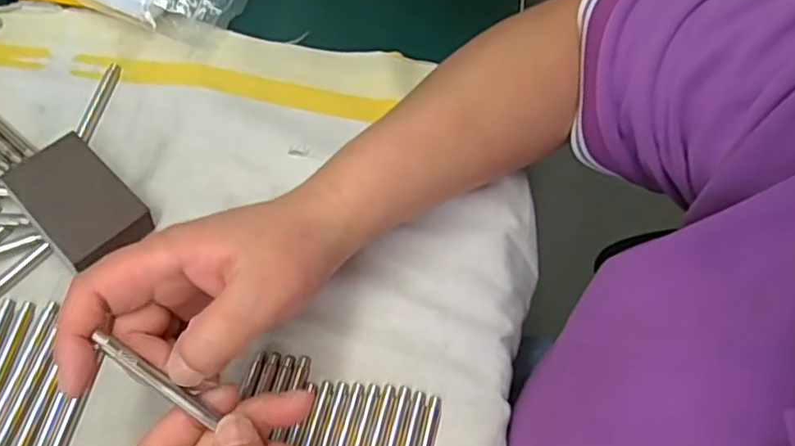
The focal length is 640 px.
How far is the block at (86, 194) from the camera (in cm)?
36.8
